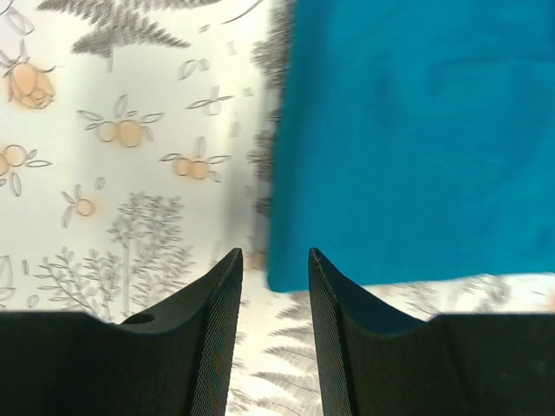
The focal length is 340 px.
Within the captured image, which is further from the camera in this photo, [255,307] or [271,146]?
[255,307]

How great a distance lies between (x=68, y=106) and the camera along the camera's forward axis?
15.4 cm

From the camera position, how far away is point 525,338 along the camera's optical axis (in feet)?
0.106

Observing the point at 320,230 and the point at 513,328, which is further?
the point at 320,230

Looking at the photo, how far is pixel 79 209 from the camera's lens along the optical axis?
0.166 m

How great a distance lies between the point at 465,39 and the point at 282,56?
0.097 m

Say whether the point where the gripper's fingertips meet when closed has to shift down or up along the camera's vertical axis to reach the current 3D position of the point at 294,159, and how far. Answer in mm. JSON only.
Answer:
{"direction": "up", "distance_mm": 47}

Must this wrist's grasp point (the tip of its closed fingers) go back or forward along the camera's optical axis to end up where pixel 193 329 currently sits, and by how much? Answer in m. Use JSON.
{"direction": "back", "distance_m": 0.082}

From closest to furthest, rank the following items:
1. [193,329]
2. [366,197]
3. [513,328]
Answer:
[513,328], [193,329], [366,197]

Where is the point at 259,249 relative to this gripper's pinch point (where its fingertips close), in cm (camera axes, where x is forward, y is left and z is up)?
(4.3, 0.9, -0.2)

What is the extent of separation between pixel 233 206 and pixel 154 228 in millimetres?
42

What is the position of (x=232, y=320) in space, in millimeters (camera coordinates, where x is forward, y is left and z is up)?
(117, 15, -37)

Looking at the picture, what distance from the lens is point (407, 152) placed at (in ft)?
0.618

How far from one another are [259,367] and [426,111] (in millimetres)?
180

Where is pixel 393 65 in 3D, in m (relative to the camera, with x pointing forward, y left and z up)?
(0.175, -0.060, 0.076)

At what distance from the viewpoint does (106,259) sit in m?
0.175

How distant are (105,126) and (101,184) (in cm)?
2.8

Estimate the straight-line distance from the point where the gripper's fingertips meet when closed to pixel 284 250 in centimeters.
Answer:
4.5

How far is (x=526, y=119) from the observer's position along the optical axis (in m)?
0.195

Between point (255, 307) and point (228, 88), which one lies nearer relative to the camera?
point (228, 88)

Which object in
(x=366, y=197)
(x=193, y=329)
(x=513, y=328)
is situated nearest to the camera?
(x=513, y=328)

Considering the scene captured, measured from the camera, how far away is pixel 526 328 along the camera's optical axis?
0.033 metres

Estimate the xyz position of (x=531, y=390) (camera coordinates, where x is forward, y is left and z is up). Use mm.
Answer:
(29, -22, -16)

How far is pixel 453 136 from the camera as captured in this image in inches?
7.49

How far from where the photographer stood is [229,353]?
11.1 centimetres

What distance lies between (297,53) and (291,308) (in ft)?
0.468

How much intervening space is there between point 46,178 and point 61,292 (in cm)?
6.0
